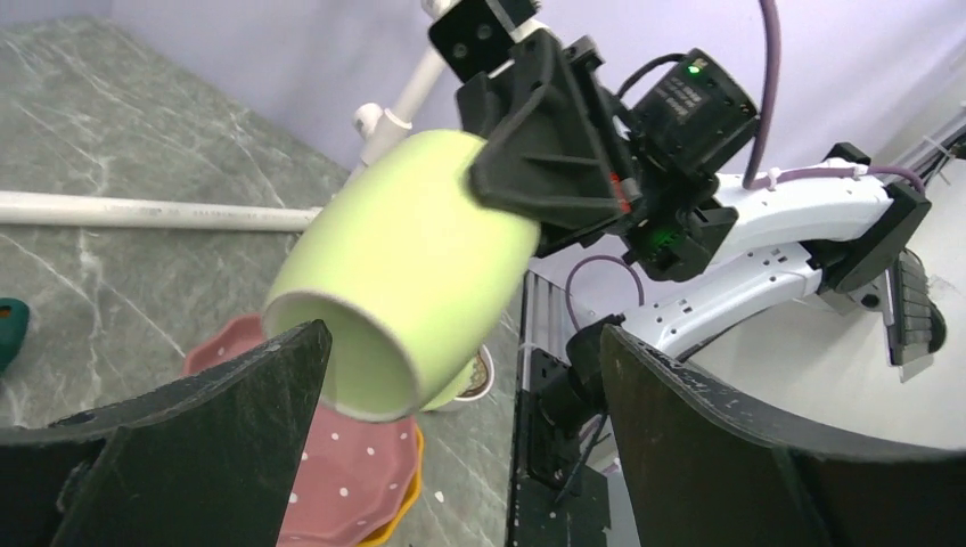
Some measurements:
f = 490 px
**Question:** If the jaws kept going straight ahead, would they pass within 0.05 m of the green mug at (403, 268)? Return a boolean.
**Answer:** true

